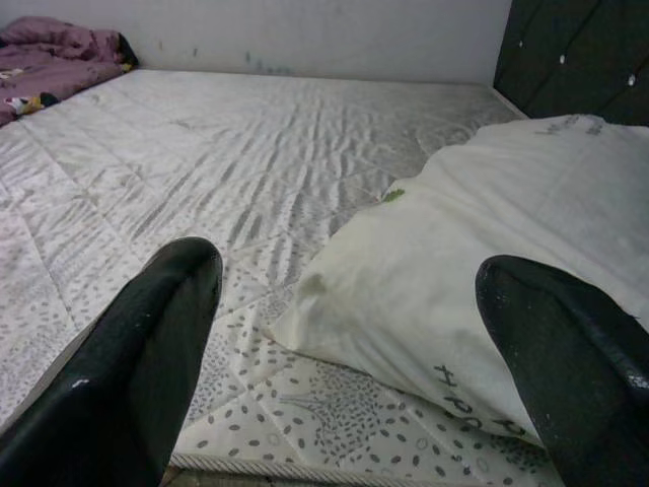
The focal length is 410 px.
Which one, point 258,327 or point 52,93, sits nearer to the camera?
point 258,327

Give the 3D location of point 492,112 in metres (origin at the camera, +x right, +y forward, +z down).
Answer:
(0.470, 1.186, -0.375)

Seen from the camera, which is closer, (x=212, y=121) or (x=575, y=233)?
(x=575, y=233)

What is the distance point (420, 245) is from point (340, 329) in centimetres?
11.3

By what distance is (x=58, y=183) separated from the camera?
73.7 cm

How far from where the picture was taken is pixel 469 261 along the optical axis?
33.8 centimetres

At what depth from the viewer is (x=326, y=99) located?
4.045 feet

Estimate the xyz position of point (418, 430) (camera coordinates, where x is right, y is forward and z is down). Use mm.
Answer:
(79, 364, 163)

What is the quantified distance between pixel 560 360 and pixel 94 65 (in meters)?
1.594

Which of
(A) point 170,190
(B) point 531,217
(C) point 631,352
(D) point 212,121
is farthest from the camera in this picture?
(D) point 212,121

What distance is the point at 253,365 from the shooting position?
0.413 meters

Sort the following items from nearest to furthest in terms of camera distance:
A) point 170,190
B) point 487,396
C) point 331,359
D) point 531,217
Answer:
point 487,396 → point 531,217 → point 331,359 → point 170,190

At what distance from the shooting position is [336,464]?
0.337 metres

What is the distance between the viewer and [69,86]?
3.881 feet

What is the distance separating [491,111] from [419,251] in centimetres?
98.7

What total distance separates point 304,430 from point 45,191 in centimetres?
63.3

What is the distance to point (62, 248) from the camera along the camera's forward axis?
57.0cm

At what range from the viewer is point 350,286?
0.386 metres

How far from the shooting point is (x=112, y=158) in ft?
2.715

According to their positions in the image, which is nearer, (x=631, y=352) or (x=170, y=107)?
(x=631, y=352)

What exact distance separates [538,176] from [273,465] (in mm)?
364

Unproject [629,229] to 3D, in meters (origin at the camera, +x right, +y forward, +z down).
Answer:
(0.254, 0.350, -0.012)

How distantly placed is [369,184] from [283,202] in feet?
0.574
